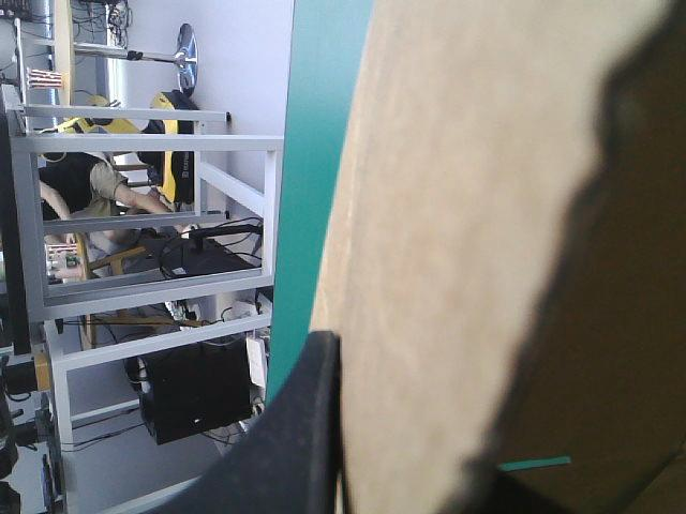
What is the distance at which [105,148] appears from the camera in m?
1.384

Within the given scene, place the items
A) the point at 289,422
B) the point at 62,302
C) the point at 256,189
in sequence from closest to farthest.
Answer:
the point at 289,422 → the point at 62,302 → the point at 256,189

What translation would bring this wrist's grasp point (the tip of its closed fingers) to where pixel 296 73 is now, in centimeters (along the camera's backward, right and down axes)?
(-35.8, -4.0, -17.3)

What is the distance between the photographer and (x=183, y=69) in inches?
105.50

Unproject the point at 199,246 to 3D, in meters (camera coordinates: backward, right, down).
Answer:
(-2.005, -0.524, 0.061)

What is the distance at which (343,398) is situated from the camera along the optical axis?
9.5cm

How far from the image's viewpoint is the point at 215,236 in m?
2.044

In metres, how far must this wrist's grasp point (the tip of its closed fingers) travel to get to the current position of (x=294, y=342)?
0.411

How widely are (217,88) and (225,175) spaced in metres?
0.482

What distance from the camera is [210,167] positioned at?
2.248 metres

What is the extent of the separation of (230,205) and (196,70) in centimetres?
77.5

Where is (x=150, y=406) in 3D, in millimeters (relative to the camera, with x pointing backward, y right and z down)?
(-1855, -653, 612)

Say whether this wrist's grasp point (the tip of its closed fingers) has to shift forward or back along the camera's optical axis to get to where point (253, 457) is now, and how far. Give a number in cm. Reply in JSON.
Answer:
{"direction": "back", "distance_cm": 4.9}

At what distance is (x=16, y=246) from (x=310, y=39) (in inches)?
45.35

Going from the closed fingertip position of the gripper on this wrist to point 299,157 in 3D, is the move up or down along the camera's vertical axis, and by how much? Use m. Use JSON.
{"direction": "up", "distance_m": 0.098}

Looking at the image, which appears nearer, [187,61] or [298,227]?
[298,227]

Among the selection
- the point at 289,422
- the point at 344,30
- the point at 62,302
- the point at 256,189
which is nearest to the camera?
the point at 289,422

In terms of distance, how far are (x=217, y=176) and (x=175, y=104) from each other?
2.086ft

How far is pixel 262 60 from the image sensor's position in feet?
6.466

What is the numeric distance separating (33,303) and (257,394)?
0.935 meters

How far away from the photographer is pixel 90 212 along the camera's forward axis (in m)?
2.609

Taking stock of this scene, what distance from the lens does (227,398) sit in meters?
1.984

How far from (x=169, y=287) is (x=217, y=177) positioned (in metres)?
0.650

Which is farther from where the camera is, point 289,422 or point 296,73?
point 296,73

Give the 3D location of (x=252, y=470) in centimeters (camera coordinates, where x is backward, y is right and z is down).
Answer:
(-6.8, -1.1, 3.0)

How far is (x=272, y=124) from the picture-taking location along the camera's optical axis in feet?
6.383

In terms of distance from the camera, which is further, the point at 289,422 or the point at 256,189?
the point at 256,189
